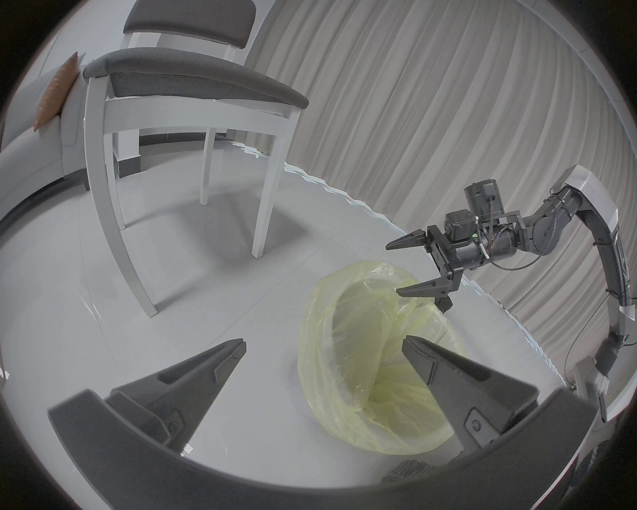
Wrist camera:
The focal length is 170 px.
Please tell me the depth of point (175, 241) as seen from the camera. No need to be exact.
About 43 cm from the camera.
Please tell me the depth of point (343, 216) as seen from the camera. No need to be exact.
About 102 cm from the camera.
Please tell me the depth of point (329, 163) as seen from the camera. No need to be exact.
About 130 cm from the camera.
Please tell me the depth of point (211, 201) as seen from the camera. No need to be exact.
About 65 cm from the camera.
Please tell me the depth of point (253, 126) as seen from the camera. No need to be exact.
About 24 cm from the camera.
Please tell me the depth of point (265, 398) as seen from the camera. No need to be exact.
About 26 cm from the camera.
